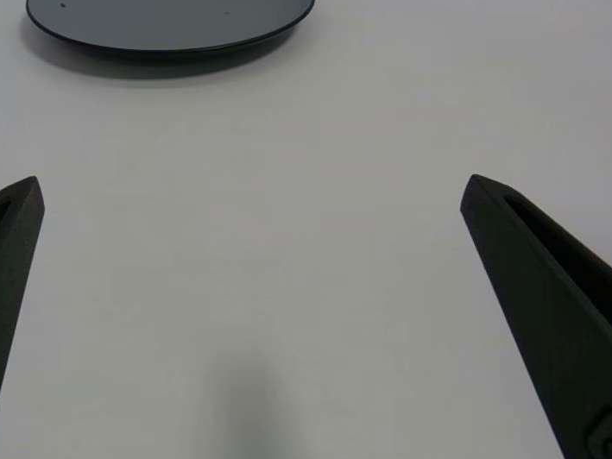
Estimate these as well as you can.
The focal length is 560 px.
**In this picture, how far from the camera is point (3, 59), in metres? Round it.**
Looks like 0.37 metres.

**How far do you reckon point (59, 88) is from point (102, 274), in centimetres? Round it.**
Close to 17 centimetres.

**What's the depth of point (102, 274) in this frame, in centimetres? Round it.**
I'd estimate 23 centimetres.

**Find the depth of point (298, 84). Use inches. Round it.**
The camera is 15 inches from point (298, 84).

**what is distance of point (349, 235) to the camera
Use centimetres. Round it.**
The camera is 27 centimetres from point (349, 235).

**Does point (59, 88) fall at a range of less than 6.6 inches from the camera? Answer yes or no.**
no

